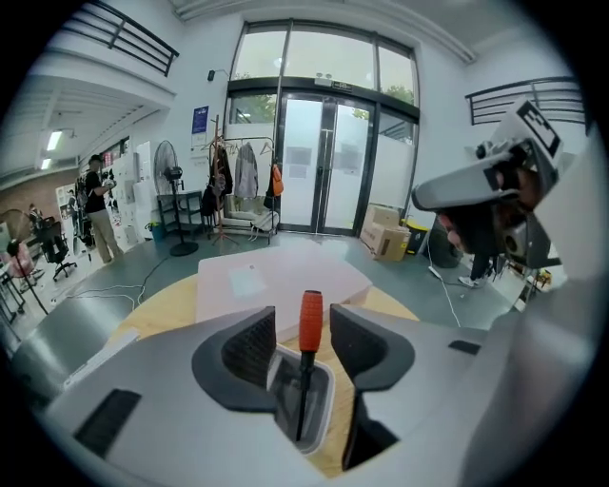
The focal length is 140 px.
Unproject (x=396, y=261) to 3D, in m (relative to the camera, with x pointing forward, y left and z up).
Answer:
(1.921, -1.414, -0.338)

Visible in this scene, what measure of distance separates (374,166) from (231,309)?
9.042ft

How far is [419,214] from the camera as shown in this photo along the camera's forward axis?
2134 millimetres

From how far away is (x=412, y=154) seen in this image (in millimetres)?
2079

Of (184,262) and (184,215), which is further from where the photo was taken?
(184,215)

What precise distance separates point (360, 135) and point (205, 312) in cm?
280.2

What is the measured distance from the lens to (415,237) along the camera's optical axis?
6.661 ft

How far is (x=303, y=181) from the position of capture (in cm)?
227.2

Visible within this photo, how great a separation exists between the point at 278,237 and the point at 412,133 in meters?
3.18

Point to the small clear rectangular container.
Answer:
(330, 400)

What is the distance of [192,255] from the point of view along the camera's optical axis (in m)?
1.56

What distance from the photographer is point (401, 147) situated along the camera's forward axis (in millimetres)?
2049

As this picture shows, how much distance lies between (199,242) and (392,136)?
144.64 inches

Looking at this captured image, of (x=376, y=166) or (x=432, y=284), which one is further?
(x=376, y=166)

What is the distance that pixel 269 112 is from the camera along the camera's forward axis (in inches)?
72.70

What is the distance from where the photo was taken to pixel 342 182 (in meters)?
2.29

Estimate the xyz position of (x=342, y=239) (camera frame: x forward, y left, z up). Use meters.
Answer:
(2.501, -0.707, -0.008)

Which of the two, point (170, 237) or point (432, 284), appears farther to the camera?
point (170, 237)
